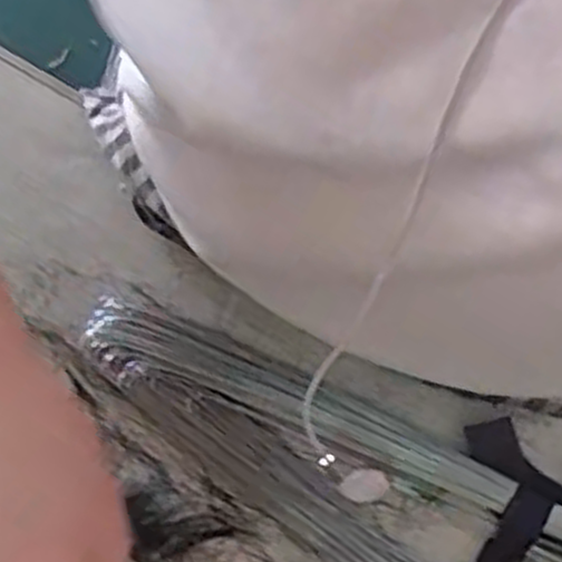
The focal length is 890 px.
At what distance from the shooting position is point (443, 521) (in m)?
0.351

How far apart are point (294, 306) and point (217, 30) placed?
5.95 inches

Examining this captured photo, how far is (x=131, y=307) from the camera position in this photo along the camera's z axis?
40.3 cm

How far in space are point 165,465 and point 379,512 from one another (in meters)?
0.090

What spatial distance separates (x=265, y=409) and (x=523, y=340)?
12.5 cm

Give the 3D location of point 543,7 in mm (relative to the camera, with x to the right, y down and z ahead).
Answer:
(53, -56, 183)

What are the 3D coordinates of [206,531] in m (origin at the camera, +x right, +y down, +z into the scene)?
(-0.030, 0.100, 0.352)

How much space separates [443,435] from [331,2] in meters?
0.223

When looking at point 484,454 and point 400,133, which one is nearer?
point 400,133

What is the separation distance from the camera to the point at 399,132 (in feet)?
0.688

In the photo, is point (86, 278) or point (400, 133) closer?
point (400, 133)

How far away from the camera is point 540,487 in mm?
355

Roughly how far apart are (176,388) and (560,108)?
0.760 ft

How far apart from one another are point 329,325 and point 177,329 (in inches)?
3.52

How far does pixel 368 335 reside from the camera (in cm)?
32.8

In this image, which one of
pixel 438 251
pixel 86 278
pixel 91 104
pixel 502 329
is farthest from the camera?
pixel 91 104

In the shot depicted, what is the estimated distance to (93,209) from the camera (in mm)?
434

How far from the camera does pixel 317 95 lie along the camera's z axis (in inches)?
8.25

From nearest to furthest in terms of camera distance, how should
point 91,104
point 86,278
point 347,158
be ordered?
1. point 347,158
2. point 86,278
3. point 91,104

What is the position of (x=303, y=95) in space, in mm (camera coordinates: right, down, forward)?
(5, -43, 211)

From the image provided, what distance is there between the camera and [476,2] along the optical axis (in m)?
0.188

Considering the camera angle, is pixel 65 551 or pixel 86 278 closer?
pixel 65 551

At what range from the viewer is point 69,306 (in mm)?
408
